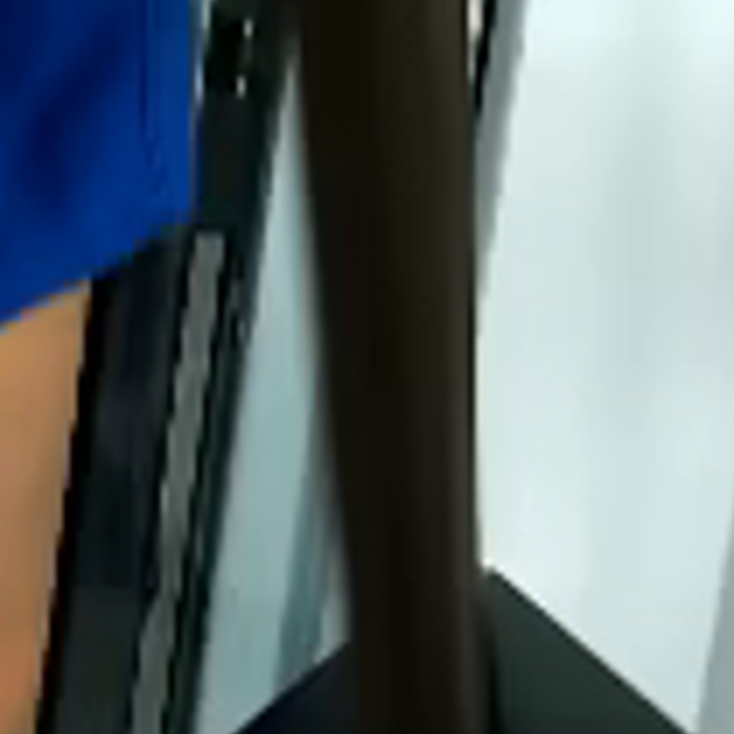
[INFO] the spot at pixel [730, 387] depth estimate: 0.343 m
[INFO] distance between the spot at pixel [625, 555] and the spot at pixel [157, 513]: 0.096 m
[INFO] the spot at pixel [150, 723] depth estimate: 0.336 m
[INFO] d(the spot at pixel [695, 31], the spot at pixel [730, 387]): 0.073 m
[INFO] dist the spot at pixel [150, 723] to the spot at pixel [192, 143]: 0.116 m
[INFO] the spot at pixel [192, 143] camera range: 0.315 m
